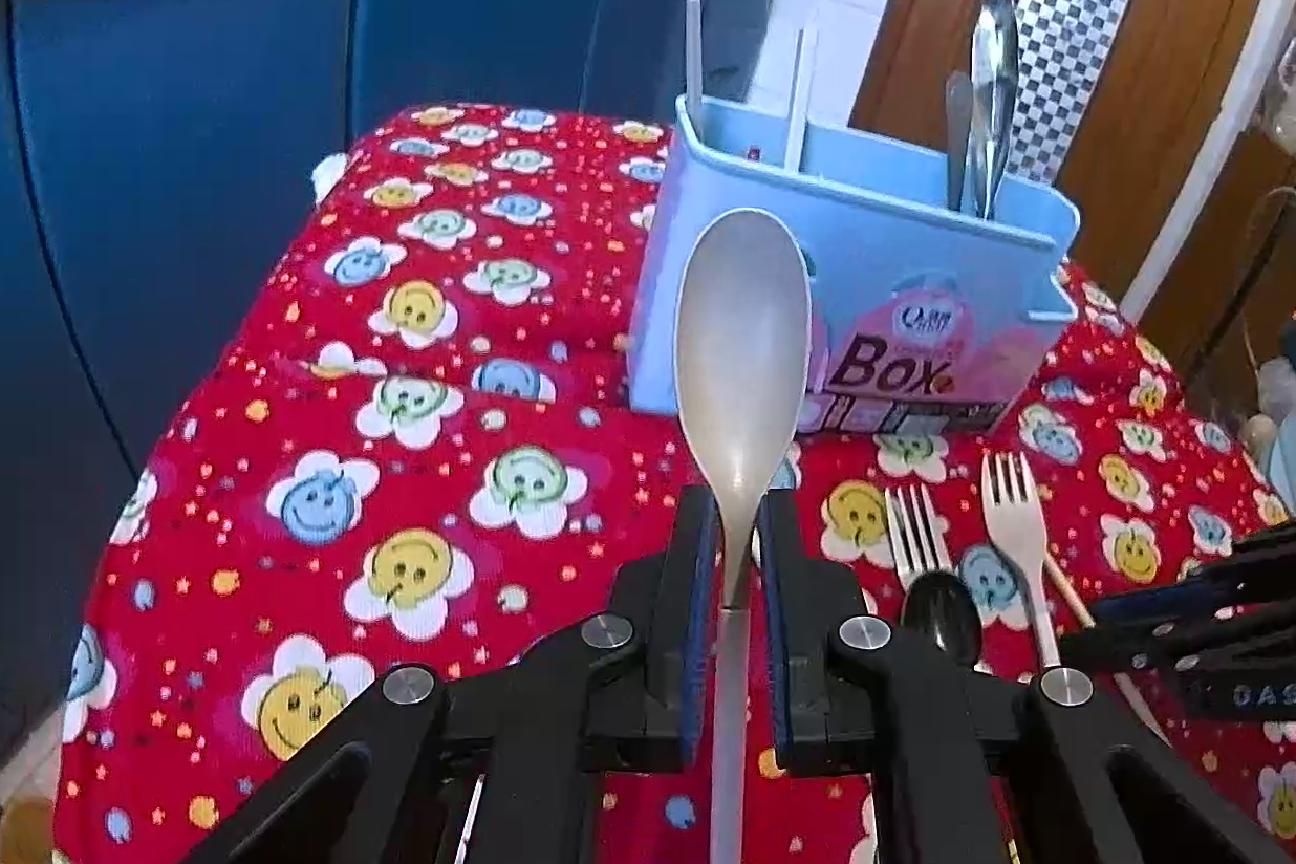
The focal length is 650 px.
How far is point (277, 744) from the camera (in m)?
0.11
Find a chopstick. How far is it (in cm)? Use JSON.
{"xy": [1051, 568], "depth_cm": 22.8}
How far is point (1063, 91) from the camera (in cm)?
136.9
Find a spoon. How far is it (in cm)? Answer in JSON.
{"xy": [742, 307], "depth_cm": 12.6}
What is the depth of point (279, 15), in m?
0.45
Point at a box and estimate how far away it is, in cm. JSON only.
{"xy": [934, 312], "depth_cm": 24.0}
